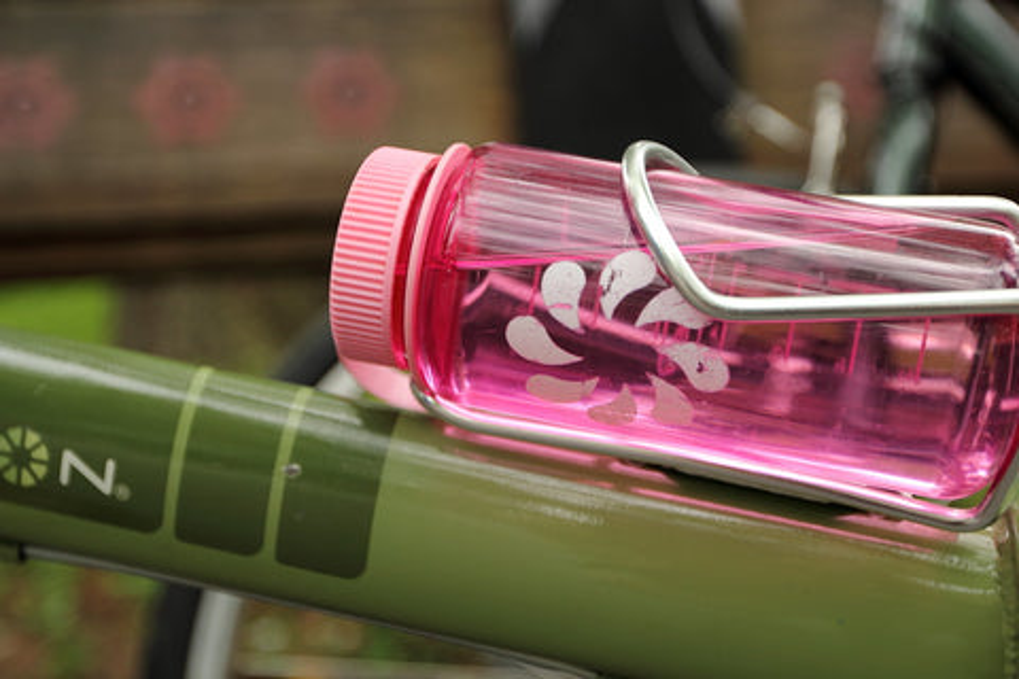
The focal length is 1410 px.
| the ribbed bottle cap at [372, 251] actual length | 2.3 inches |
| the ribbed bottle cap at [372, 251] camera distance | 15.1 inches |
